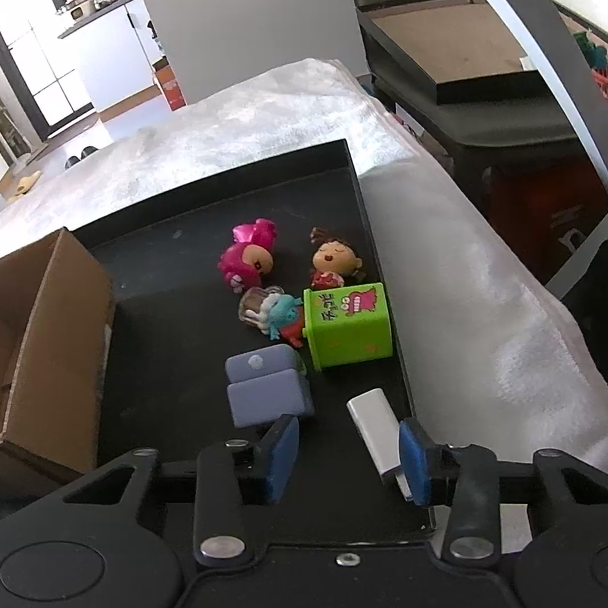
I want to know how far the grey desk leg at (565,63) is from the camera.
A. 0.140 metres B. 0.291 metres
B
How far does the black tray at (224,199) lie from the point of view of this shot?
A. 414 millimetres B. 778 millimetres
A
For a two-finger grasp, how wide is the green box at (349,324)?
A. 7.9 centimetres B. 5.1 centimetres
B
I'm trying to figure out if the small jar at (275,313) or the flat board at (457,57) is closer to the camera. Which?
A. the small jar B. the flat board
A
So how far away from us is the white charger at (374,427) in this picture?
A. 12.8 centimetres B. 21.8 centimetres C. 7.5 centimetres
B
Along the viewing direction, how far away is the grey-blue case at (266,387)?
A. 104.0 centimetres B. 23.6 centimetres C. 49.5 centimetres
B
